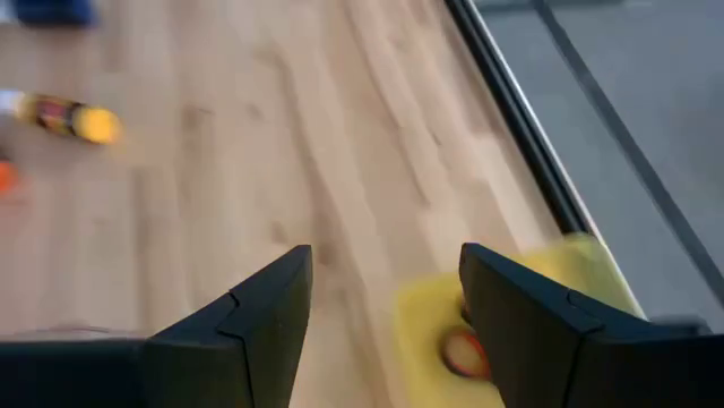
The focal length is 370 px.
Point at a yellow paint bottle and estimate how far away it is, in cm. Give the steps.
Location: (71, 119)
Opposite edges: (55, 132), (63, 98)
Size in pixels = √((63 − 55)² + (132 − 98)²) = 35 px
True size ≈ 3.3 cm
Depth = focal length × true size ÷ size in pixels = 370 × 3.3 ÷ 35 = 34.9 cm
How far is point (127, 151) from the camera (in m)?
0.371
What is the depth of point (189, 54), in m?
0.428
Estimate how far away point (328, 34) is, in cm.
46.0
